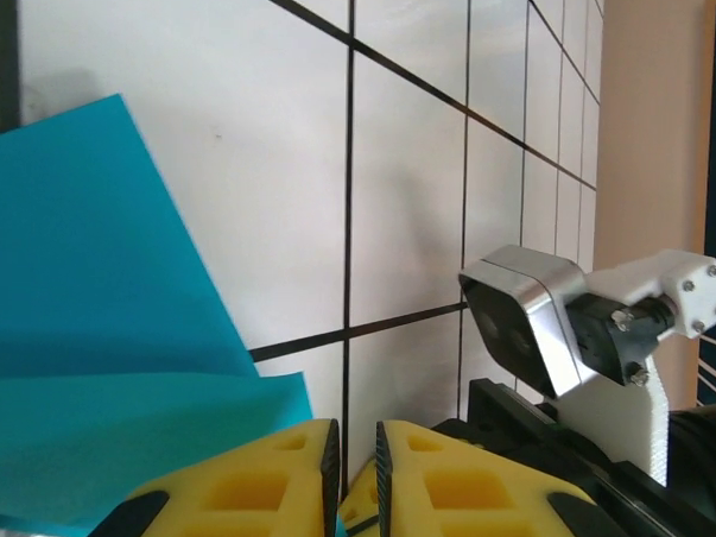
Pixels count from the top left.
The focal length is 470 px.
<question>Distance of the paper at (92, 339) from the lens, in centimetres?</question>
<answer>Roughly 9 centimetres from the viewpoint.</answer>
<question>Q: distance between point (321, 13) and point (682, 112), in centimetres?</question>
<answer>The distance is about 60 centimetres.</answer>
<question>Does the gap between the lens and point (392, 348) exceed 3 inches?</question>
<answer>Yes</answer>
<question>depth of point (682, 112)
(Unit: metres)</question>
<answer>I'd say 0.57 metres.</answer>
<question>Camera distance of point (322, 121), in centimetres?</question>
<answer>Its depth is about 15 centimetres.</answer>
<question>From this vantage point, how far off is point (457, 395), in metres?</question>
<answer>It's about 0.25 metres away.</answer>
